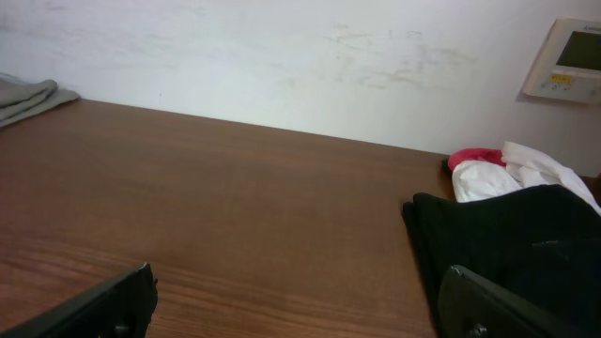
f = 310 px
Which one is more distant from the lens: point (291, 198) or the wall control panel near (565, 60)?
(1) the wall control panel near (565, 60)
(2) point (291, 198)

1

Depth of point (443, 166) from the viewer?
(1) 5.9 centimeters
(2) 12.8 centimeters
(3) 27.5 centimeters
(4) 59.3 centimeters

4

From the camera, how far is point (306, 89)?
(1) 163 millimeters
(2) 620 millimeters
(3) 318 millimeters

2

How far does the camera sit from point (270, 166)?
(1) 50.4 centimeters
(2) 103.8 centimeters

1

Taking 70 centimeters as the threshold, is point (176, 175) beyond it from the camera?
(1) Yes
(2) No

2

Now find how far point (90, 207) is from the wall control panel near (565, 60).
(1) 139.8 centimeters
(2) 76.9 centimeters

2

